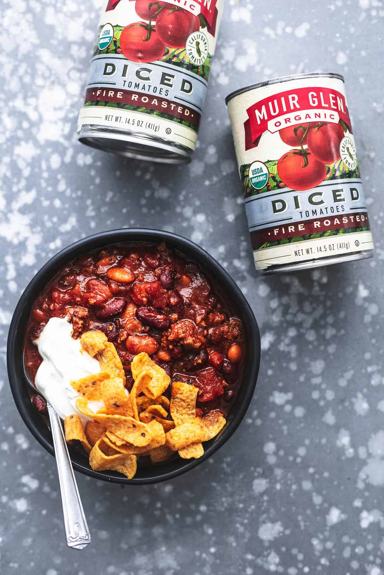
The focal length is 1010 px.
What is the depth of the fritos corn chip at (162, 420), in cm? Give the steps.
Edge pixels: (139, 416), (174, 427)
Actual span ≈ 2.2 cm
Span in the image = √((174 - 139)² + (427 - 416)²) = 37 px
Distance = focal length · actual span / span in the image = 1010 · 2.2 / 37 = 60.1 cm
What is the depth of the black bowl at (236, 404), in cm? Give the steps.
Edge pixels: (133, 228), (133, 485)
Actual span ≈ 15.8 cm
Span in the image = 485 - 228 = 257 px
Distance = focal length · actual span / span in the image = 1010 · 15.8 / 257 = 62.1 cm
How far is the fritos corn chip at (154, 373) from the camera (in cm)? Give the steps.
Edge pixels: (132, 361), (164, 391)
Actual span ≈ 2.6 cm
Span in the image = √((164 - 132)² + (391 - 361)²) = 44 px
Distance = focal length · actual span / span in the image = 1010 · 2.6 / 44 = 59.7 cm
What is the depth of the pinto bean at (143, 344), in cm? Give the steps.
Edge pixels: (125, 343), (158, 345)
Actual span ≈ 2.0 cm
Span in the image = √((158 - 125)² + (345 - 343)²) = 33 px
Distance = focal length · actual span / span in the image = 1010 · 2.0 / 33 = 61.2 cm
